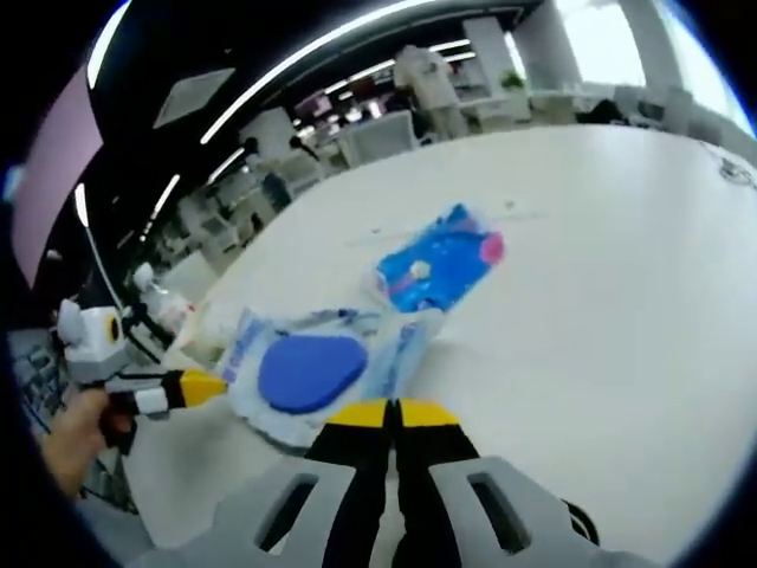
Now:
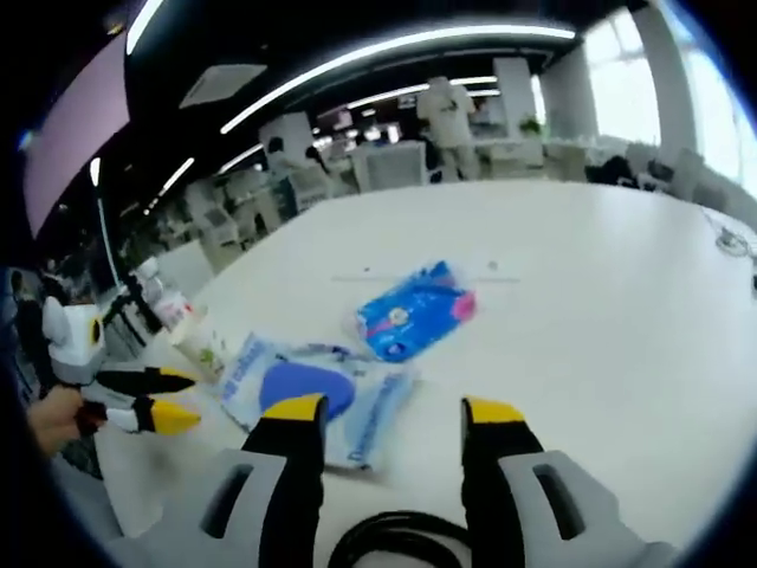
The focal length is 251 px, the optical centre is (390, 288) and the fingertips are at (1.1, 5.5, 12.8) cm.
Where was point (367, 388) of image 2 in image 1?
[381, 347]
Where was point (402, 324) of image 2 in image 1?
[426, 277]
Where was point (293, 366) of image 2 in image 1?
[297, 339]
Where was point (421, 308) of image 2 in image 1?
[444, 257]
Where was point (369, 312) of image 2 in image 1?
[388, 269]
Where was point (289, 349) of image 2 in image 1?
[289, 322]
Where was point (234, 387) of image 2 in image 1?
[233, 375]
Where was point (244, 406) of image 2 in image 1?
[243, 395]
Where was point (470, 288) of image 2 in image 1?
[494, 229]
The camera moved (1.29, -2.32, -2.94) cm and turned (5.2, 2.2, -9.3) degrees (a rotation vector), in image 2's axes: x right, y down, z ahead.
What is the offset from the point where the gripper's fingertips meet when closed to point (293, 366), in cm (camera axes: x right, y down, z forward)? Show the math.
Match in image 1: (297, 339)
Lens distortion: too large to triangulate
Depth by eye ≈ 24.8 cm
Right of the camera ≈ -10.4 cm
Down from the camera ≈ 8.4 cm
Offset = (right, down, depth) − fingertips = (-10.4, 8.4, 24.8) − (1.1, 5.5, 12.8) = (-11.5, 2.9, 12.0) cm
Between the fingers? no
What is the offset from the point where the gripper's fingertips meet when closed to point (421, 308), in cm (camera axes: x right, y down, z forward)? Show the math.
Match in image 1: (444, 257)
Lens distortion: small
Corrected for the turn = (444, 257) rotated by (-5.2, -2.2, 9.3) degrees = (436, 288)
Parallax in y = 288 − 308 = -20 px
Pixels from centre = 288 − 288 = 0 px
Depth = (focal length × move down − pixels from centre × move ahead) / parallax = (251 × (-2.32) − 0 × (-2.94)) / (-20) = (-582.32 − 0) / (-20) = -582.32 / (-20) = 29.1 cm
Right of the camera = (x − centre x) × depth / focal length = (421 − 390) × 29.1 / 251 = 3.6 cm
Down from the camera = (y − centre y) × depth / focal length = (308 − 288) × 29.1 / 251 = 2.3 cm
Offset = (right, down, depth) − fingertips = (3.6, 2.3, 29.1) − (1.1, 5.5, 12.8) = (2.5, -3.2, 16.3) cm
Between the fingers? no
